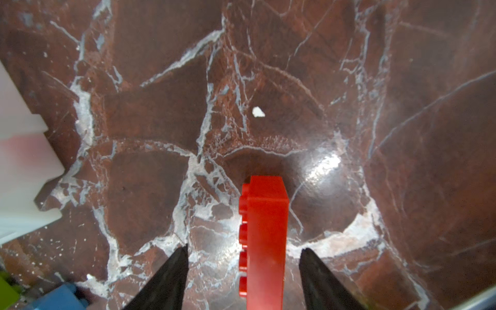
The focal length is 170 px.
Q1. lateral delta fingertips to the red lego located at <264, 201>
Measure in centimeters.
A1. right: 1.2 cm

